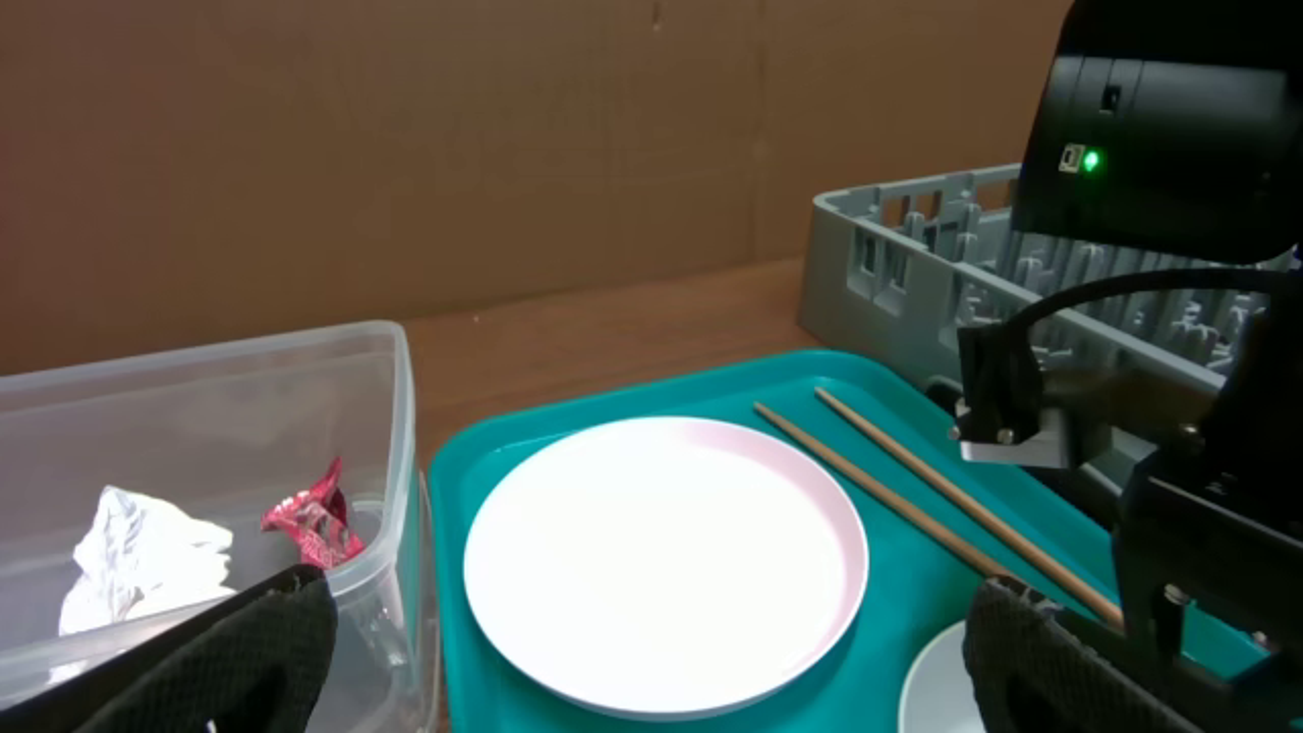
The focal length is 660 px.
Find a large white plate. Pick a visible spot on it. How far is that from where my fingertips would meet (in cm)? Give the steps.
Where the fingertips would meet: at (646, 603), depth ~ 9.5 cm
Large white plate: at (666, 548), depth ~ 32.4 cm
Forward = object depth - fingertip depth = 32.4 - 9.5 = 22.9 cm
Right of the fingertips ~ 0.8 cm
Down from the fingertips ~ 5.4 cm
Straight-line distance = sqrt(forward**2 + right**2 + down**2) = sqrt(22.9**2 + 0.8**2 + 5.4**2) = 23.5 cm
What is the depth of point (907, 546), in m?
0.32
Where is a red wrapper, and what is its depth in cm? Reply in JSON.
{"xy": [310, 516], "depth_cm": 29.1}
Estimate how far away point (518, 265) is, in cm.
59.8
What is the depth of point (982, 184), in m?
0.57
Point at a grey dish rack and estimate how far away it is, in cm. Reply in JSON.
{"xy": [921, 263], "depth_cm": 41.0}
